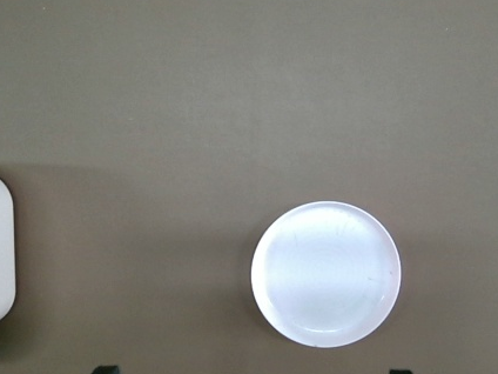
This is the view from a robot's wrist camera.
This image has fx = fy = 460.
**how wide the plate is?**
~7.3 in

**Along the viewing direction, how far away is the plate?**
~22.7 in

